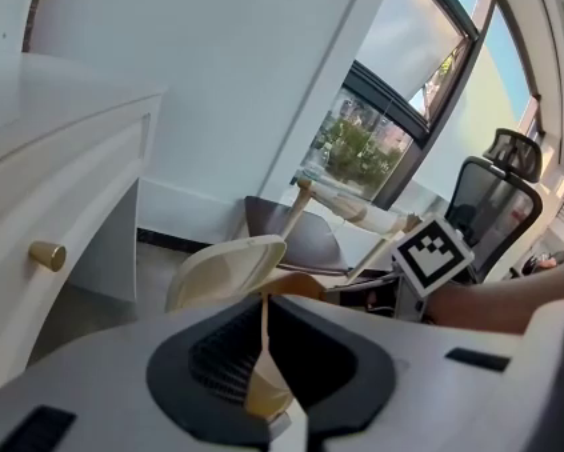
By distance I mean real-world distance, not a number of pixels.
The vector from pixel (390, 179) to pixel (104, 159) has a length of 165.8 cm.
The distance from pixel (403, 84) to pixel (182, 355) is 163.7 cm.
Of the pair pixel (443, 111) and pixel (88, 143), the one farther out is pixel (443, 111).
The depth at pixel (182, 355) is 5.2 cm.
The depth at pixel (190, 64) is 46.4 cm.
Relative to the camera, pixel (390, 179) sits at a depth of 143.5 cm.
